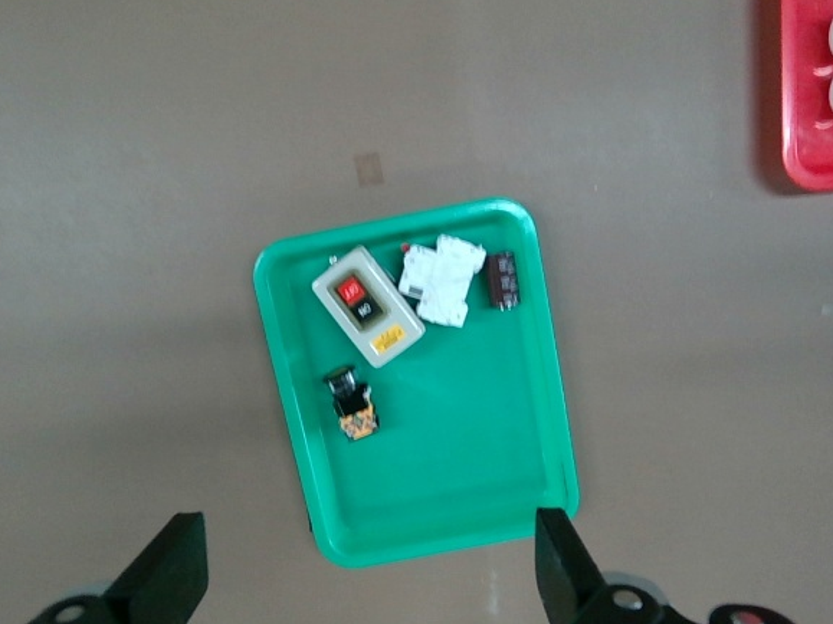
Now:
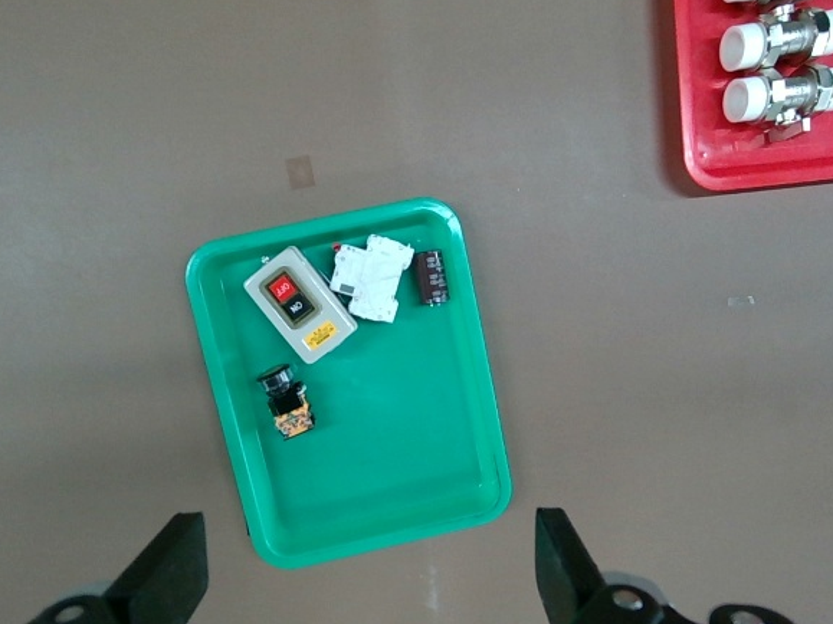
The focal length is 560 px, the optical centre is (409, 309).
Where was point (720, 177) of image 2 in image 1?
[820, 175]
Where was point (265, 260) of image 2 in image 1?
[333, 261]
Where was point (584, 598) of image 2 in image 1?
on the gripper
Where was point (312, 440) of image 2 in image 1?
[377, 442]
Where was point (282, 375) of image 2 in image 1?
[348, 377]
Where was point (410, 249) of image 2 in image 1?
[482, 251]
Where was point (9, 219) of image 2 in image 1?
[84, 216]
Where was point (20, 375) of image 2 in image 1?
[95, 369]
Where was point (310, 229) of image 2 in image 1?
[378, 228]
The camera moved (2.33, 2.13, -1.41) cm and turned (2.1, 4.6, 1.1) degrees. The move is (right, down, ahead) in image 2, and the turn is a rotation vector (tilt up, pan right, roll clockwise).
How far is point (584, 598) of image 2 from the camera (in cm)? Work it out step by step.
Match in image 1: it moves with the camera, so can't triangulate
Depth: about 11.2 cm
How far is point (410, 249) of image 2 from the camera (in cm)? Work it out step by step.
Match in image 1: (482, 251)
Lens distortion: small
Corrected for the turn = (482, 251) rotated by (-2.1, -4.6, -1.1) degrees = (436, 271)
Disparity in x = 436 - 410 = 26 px
Pixels from centre = 436 - 409 = 27 px
Depth = (focal length * move right - pixels from centre * move ahead) / disparity = (560 * 2.33 - 27 * (-1.41)) / 26 = (1304.8 - (-38.07)) / 26 = 1342.87 / 26 = 51.6 cm
